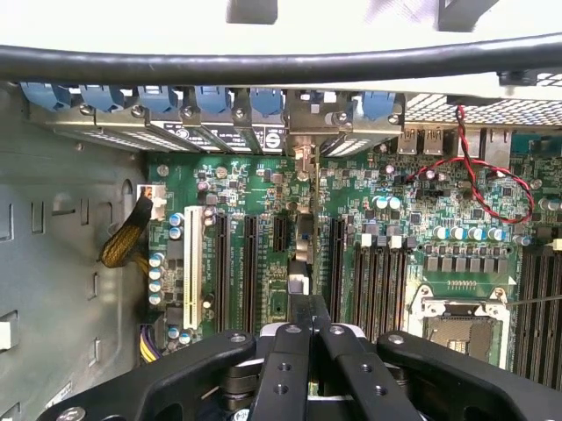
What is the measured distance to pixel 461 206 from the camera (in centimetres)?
25.0

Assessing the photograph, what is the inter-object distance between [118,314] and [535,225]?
0.300m

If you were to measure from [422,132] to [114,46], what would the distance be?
0.199 m

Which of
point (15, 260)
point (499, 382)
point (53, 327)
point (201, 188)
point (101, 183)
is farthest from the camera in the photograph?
point (201, 188)

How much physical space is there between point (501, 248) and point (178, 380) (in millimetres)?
251

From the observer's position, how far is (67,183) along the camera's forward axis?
16.5 centimetres

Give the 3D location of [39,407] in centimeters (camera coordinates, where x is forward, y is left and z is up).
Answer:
(15.1, 10.7, -8.5)

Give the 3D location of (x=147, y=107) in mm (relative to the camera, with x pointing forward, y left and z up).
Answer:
(128, 50, 40)

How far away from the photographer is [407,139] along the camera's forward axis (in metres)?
0.230

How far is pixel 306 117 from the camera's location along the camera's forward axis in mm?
137

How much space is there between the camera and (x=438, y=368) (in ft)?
0.299

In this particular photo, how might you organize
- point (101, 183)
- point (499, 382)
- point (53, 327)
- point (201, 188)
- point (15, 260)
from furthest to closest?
point (201, 188)
point (101, 183)
point (53, 327)
point (15, 260)
point (499, 382)

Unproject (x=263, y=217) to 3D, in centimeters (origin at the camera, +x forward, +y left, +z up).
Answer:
(25.0, 1.2, -0.3)

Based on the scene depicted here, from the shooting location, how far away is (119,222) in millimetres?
224

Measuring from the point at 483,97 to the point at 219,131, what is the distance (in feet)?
0.333

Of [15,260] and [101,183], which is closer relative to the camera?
[15,260]

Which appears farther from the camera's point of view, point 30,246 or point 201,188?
point 201,188

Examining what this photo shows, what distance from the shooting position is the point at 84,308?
0.185 meters

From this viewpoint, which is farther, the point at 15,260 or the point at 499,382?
the point at 15,260

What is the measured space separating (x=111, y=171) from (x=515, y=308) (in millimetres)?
299

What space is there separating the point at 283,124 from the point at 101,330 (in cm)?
16.5

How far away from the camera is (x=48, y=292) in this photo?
15.5cm

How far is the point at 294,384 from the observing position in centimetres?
8.0
